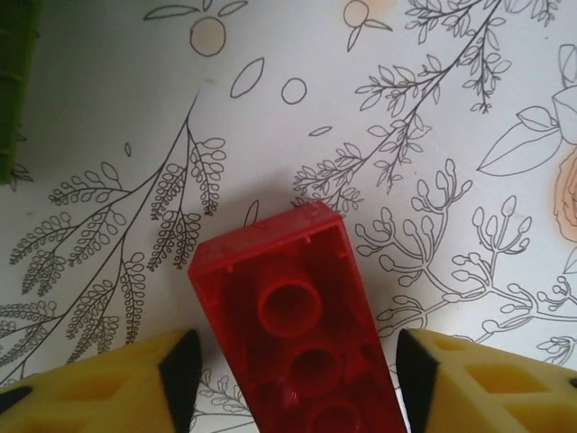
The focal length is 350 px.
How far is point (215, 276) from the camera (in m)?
0.077
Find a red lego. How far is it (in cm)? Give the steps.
Pixel: (297, 334)
Edges: (226, 359), (371, 313)
Apparent span = √((371 - 226)² + (359 - 313)²) = 152 px
Real span ≈ 3.4 cm
Depth = focal length × real span / apparent span = 350 × 3.4 / 152 = 7.8 cm
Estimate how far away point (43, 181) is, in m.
0.080
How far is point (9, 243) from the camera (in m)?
0.082
